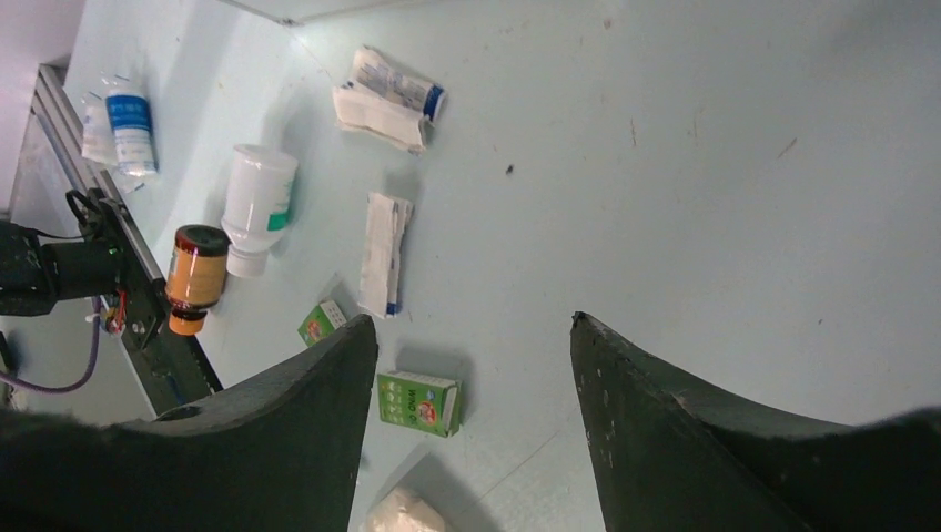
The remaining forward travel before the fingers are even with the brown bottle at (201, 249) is 0.185 meters.
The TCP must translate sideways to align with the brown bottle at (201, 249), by 0.232 meters to the left.
